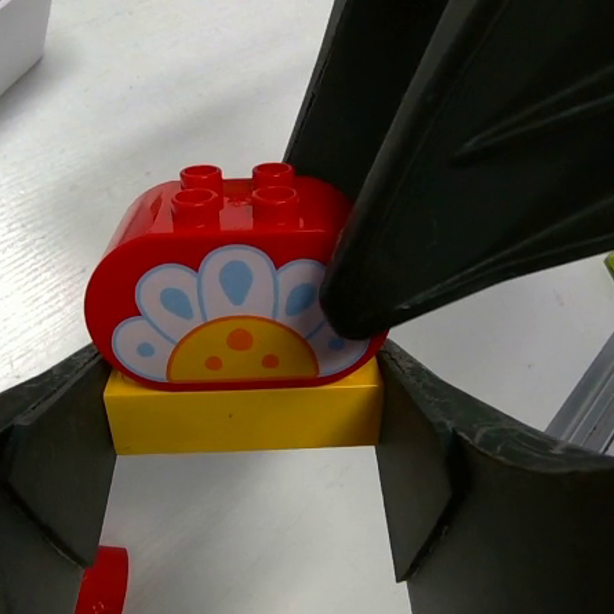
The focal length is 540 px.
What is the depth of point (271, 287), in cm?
10.6
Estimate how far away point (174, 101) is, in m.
0.31
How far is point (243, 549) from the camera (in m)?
0.28
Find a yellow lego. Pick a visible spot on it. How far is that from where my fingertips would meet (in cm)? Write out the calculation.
Where the fingertips would meet: pixel (248, 349), depth ≈ 14.9 cm
Yellow lego: pixel (331, 414), depth ≈ 12.4 cm
Ahead = object depth − fingertip depth = 12.4 − 14.9 = -2.5 cm
Right of the fingertips ≈ 2.0 cm
Down from the fingertips ≈ 1.2 cm
Distance = √(ahead² + right² + down²) = √((-2.5)² + 2.0² + 1.2²) = 3.4 cm
